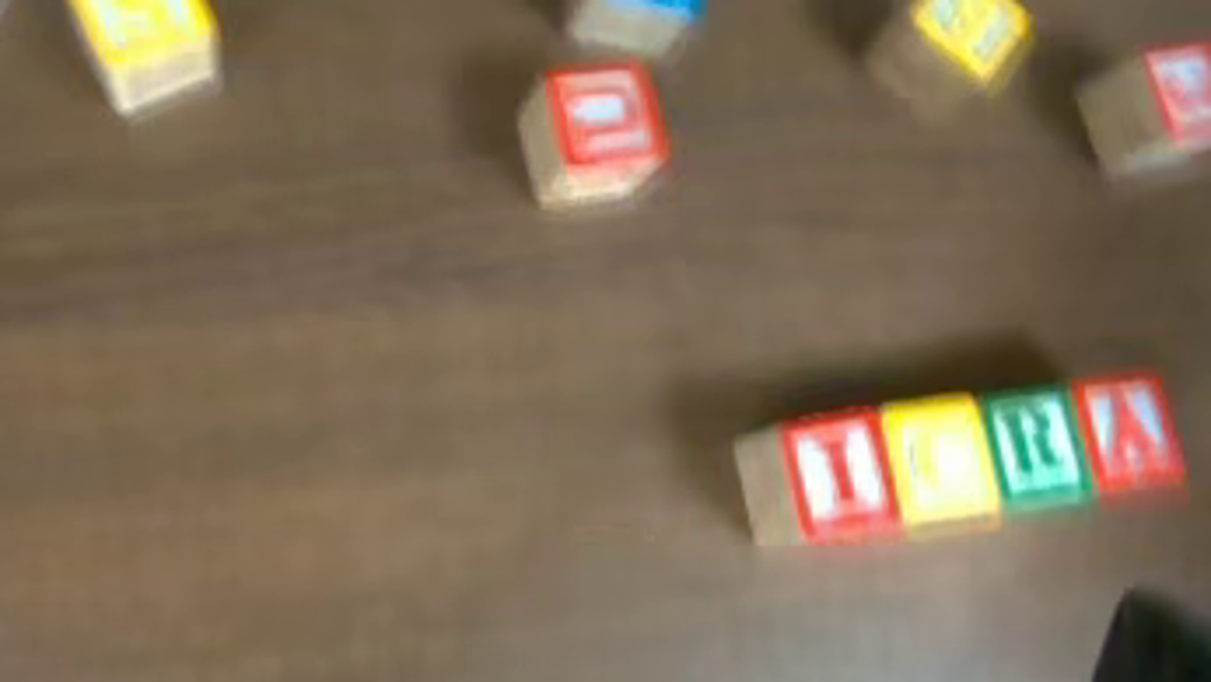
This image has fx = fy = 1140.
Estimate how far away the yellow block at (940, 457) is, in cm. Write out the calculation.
Real size ≈ 3.3 cm
Edges: (929, 401), (953, 521)
Size in pixels = √((953 − 929)² + (521 − 401)²) = 122 px
Distance from the camera = focal length × real size ÷ size in pixels = 1140 × 3.3 ÷ 122 = 30.8 cm
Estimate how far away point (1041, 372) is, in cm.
35.4
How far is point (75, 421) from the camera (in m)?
0.30
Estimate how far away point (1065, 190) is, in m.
0.37
